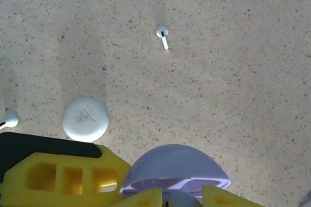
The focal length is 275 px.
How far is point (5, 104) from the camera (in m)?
0.300
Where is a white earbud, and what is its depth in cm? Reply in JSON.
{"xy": [162, 36], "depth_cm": 34.5}
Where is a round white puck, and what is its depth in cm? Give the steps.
Pixel: (85, 119)
Edges: (62, 119), (109, 119)
Size in the image = 109 - 62 = 47 px
Physical size ≈ 4.8 cm
Depth = focal length · physical size / size in the image = 275 · 4.8 / 47 = 28.1 cm
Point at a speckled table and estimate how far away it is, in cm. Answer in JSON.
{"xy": [267, 35], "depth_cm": 38.9}
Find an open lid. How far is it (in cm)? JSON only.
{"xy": [175, 168], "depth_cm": 10.1}
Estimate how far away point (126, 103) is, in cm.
32.5
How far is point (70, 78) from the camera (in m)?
0.321
